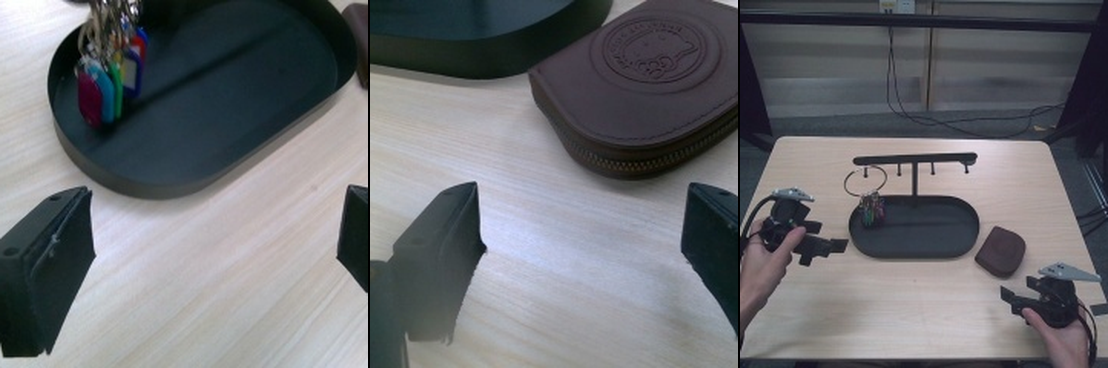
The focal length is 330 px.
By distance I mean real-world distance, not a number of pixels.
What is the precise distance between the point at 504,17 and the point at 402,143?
118mm

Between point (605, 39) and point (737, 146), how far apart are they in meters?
0.082

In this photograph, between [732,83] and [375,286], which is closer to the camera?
[375,286]

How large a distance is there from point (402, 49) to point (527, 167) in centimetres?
12.3

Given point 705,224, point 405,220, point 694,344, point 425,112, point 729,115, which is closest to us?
point 705,224

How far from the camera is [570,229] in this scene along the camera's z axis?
14.8 centimetres

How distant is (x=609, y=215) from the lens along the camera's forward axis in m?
0.148

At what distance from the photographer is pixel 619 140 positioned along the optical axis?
134 mm

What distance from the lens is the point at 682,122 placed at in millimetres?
133

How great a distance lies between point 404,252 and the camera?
66 mm

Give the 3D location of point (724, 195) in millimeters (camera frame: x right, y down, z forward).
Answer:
(45, 3, 88)

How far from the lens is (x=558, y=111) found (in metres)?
0.150

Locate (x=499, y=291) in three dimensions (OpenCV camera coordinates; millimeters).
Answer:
(-23, 45, 139)

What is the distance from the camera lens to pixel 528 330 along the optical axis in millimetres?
129

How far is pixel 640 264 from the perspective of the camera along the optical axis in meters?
0.134

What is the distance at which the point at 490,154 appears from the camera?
0.585 feet

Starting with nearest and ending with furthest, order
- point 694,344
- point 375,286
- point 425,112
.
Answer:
point 375,286
point 694,344
point 425,112

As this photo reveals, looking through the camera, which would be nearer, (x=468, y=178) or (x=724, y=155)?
(x=724, y=155)

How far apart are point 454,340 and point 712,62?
0.161 metres

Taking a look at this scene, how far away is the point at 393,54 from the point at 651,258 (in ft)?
0.679

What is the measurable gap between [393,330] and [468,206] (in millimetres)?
41

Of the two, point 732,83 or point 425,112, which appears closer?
point 732,83

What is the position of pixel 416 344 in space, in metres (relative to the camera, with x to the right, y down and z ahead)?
(-0.053, 0.062, 0.127)
